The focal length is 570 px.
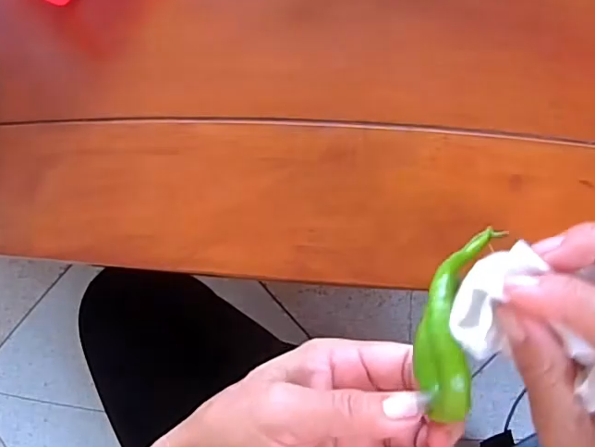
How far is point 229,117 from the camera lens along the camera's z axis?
1.035 ft

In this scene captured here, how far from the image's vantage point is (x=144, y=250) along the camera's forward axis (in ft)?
1.022

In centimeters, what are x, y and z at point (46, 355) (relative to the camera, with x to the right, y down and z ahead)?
(-43.4, 22.1, 89.5)

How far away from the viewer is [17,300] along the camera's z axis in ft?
3.020

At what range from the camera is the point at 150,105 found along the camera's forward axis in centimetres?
32.6

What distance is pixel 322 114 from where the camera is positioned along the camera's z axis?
0.307 m

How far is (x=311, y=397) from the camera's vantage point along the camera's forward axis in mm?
213

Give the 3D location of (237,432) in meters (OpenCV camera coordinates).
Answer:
(-0.024, 0.082, 0.213)

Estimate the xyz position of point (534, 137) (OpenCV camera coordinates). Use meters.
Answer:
(0.128, -0.048, 0.288)

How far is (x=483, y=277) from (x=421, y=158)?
12.1 cm

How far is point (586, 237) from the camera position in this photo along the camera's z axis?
16.7cm

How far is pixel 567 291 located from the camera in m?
0.163

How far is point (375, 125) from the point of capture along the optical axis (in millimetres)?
302
